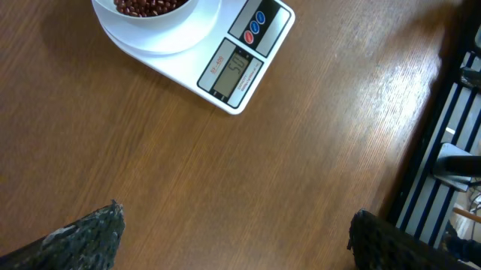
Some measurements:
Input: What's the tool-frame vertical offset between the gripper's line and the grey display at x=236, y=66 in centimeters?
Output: up: 1.8
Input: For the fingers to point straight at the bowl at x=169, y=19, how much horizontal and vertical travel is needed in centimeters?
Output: left: 6.9 and up: 6.9
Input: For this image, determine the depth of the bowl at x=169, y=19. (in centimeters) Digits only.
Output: 23.4
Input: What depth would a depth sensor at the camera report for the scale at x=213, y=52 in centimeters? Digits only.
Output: 28.4
